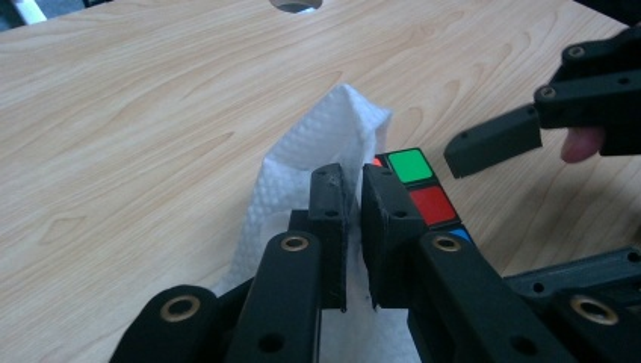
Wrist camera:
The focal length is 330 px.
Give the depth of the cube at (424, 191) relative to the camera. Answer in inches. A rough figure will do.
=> about 4 in
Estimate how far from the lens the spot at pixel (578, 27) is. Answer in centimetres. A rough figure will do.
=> about 32 cm
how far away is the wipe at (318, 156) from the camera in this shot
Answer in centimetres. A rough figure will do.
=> about 13 cm
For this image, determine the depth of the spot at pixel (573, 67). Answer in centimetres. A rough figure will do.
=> about 14 cm
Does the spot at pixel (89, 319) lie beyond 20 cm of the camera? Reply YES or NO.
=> NO
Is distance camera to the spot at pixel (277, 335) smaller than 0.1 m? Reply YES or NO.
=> YES
